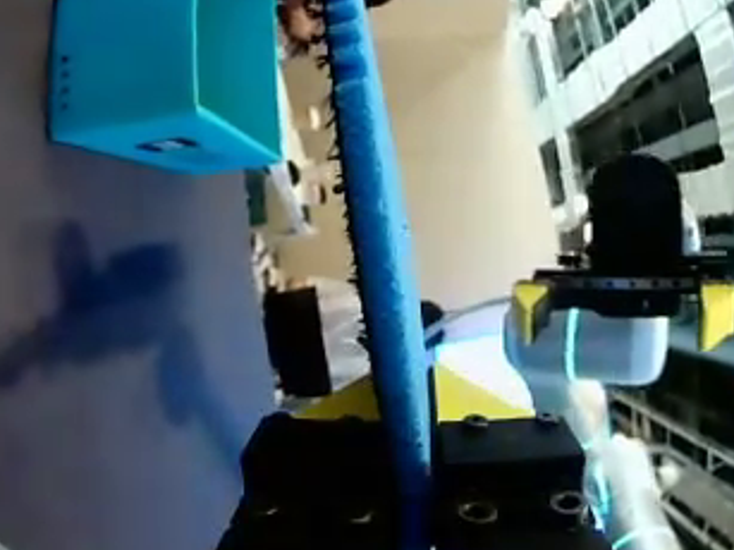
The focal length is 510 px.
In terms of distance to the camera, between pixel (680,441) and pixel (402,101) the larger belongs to pixel (680,441).
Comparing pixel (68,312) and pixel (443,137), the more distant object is pixel (443,137).
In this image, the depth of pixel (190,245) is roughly 2.2 ft.
